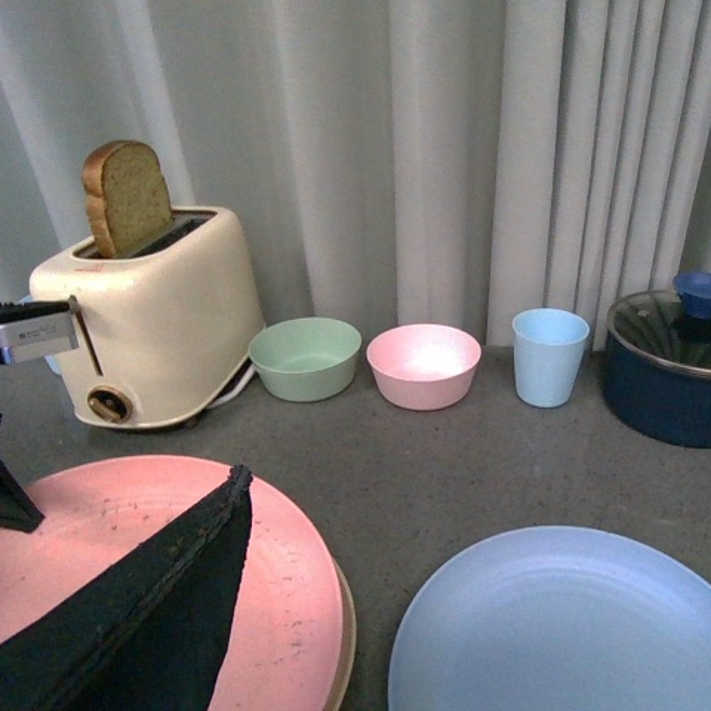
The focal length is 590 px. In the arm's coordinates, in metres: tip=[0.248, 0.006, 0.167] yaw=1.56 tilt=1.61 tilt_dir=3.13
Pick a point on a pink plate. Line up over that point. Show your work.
Pink plate: at (102, 507)
Where the gripper would land: below the image
Offset right in the image: about -0.252 m
Offset up in the image: about 0.235 m
Image right, in the arm's axes = (cos(yaw), sin(yaw)) = (cos(1.56), sin(1.56)) = (0.011, 1.000)
Image up, in the arm's axes = (-sin(yaw), cos(yaw)) = (-1.000, 0.011)
Move = offset right * image right + offset up * image up = -0.252 * (0.011, 1.000) + 0.235 * (-1.000, 0.011) = (-0.238, -0.249) m
Target = tip + move = (0.248, 0.006) + (-0.238, -0.249) = (0.010, -0.243) m
Distance to move = sqrt((-0.238)^2 + (-0.249)^2) = 0.344 m
Already lined up (within 0.02 m)? 0.344 >= 0.02, so no
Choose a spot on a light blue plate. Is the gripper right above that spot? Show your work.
Light blue plate: at (559, 618)
Where the gripper would land: below the image
Offset right in the image: about 0.060 m
Offset up in the image: about 0.183 m
Image right, in the arm's axes = (cos(yaw), sin(yaw)) = (cos(1.56), sin(1.56)) = (0.011, 1.000)
Image up, in the arm's axes = (-sin(yaw), cos(yaw)) = (-1.000, 0.011)
Move = offset right * image right + offset up * image up = 0.060 * (0.011, 1.000) + 0.183 * (-1.000, 0.011) = (-0.182, 0.062) m
Target = tip + move = (0.248, 0.006) + (-0.182, 0.062) = (0.066, 0.068) m
Distance to move = sqrt((-0.182)^2 + 0.062^2) = 0.192 m
Lined up (within 0.02 m)? 0.192 >= 0.02, so no
